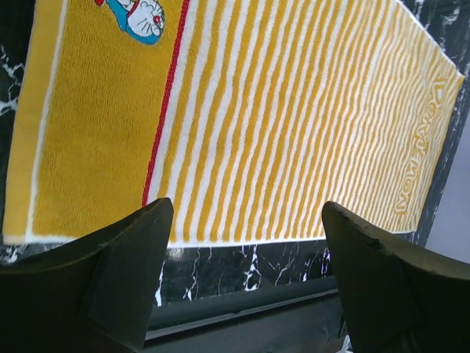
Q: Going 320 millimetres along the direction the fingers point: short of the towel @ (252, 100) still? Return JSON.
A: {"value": false}
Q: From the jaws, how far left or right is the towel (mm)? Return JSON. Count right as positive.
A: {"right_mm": 2}
